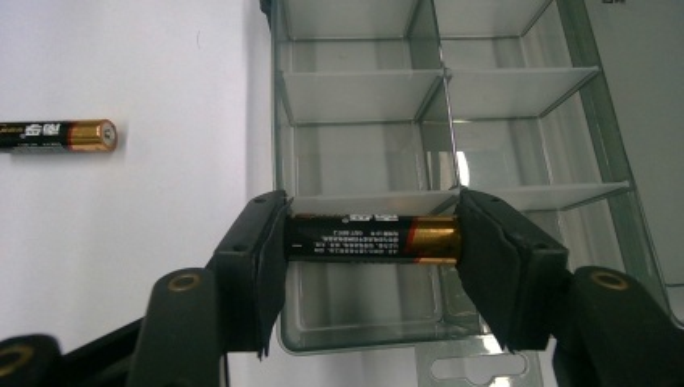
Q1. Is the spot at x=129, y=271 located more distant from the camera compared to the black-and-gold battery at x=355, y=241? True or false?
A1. True

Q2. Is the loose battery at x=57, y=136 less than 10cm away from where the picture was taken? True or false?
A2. False

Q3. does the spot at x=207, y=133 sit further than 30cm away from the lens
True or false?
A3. False

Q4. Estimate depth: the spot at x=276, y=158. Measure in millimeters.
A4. 113mm

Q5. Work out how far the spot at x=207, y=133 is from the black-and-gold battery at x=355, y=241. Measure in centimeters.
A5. 11.9cm

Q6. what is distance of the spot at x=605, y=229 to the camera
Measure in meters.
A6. 0.162m

